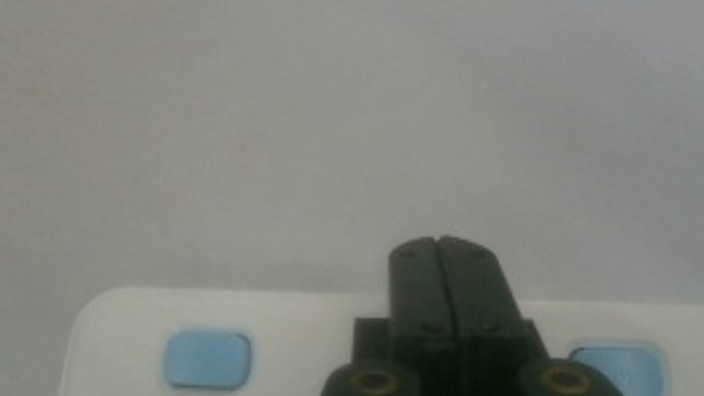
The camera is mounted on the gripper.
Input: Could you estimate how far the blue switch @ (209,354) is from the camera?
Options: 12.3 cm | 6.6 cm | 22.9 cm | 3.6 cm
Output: 12.3 cm
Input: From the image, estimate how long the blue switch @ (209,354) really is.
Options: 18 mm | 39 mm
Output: 18 mm
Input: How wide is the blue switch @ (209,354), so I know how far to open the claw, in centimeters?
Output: 1.1 cm
